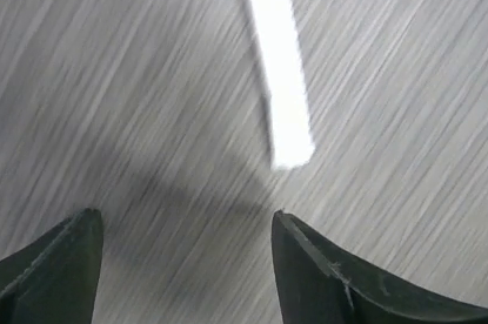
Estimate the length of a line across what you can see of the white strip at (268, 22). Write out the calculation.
Physical span ≈ 1.4 cm
Endpoints: (251, 25), (294, 18)
Span in pixels = sqrt((294 - 251)^2 + (25 - 18)^2) = 44 px
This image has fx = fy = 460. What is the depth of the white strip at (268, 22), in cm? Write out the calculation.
Distance from the camera = focal length * physical span / span in pixels = 460 * 1.4 / 44 = 14.6 cm
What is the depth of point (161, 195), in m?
0.153
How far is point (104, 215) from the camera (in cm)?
15.3
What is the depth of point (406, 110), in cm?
15.6
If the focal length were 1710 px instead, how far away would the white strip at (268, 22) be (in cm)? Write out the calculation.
Distance from the camera = focal length * physical span / span in pixels = 1710 * 1.4 / 44 = 54.4 cm
